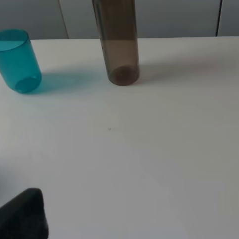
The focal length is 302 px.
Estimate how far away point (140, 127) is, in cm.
49.1
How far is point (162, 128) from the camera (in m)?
0.487
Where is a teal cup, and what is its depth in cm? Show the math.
Location: (15, 59)
Edges: (4, 30), (25, 92)
Span in the image = √((25 − 4)² + (92 − 30)²) = 65 px
Physical span ≈ 11.2 cm
Distance = focal length × physical span / span in the image = 302 × 11.2 / 65 = 52.0 cm
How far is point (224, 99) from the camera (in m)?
0.532
